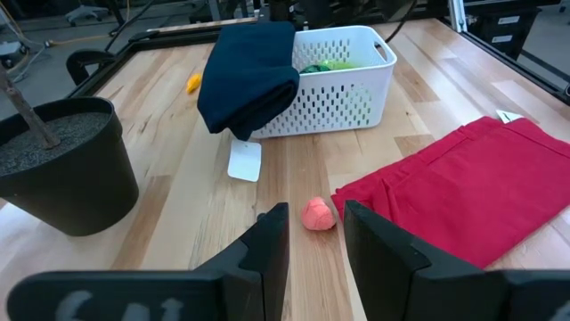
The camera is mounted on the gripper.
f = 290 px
Judging by the image, how wide do you think the small white tag at [244, 168] is? Roughly is fine. Tell me briefly.
Just about 34 mm.
Need depth of the small white tag at [244, 168] from the camera. Roughly is fine. Tell me briefly.
About 322 mm.
Along the viewing direction, how far away is the red cloth at [474, 192]? Roughly is fine. Tell me briefly.
Depth: 266 mm.
